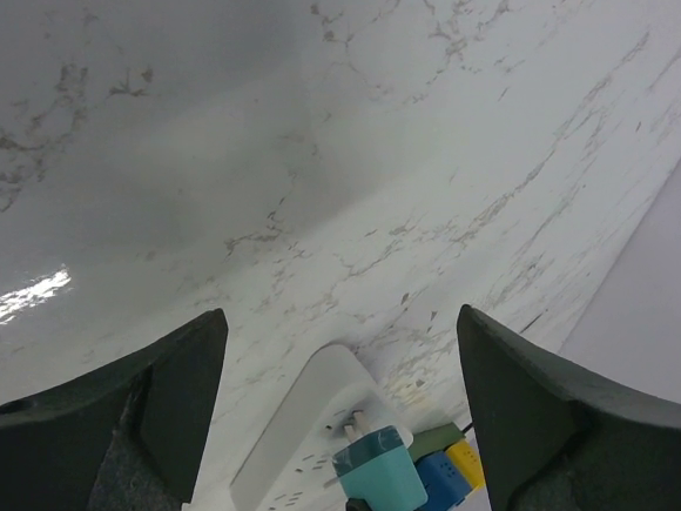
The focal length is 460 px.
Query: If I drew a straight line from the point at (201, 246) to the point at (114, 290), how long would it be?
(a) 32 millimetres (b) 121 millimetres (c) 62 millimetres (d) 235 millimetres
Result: (a) 32 millimetres
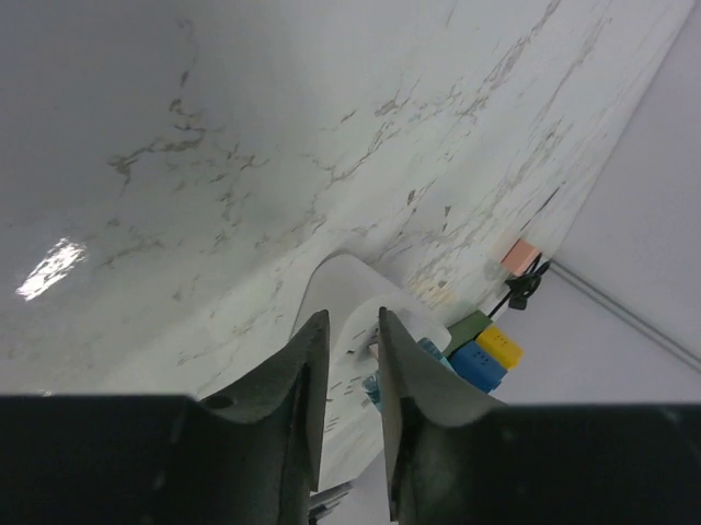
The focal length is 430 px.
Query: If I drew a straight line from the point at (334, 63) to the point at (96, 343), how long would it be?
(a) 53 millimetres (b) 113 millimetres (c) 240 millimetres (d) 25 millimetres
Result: (b) 113 millimetres
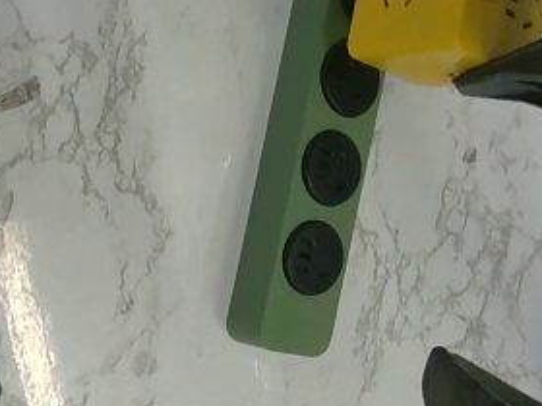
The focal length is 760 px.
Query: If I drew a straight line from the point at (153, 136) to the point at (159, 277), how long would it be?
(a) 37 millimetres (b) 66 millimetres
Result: (b) 66 millimetres
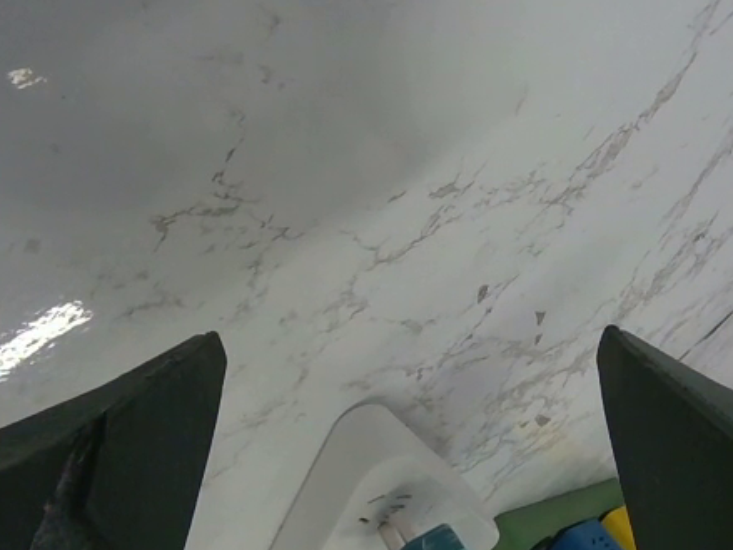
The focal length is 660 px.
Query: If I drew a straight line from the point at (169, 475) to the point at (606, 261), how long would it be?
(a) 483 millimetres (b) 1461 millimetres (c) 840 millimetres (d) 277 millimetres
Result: (d) 277 millimetres
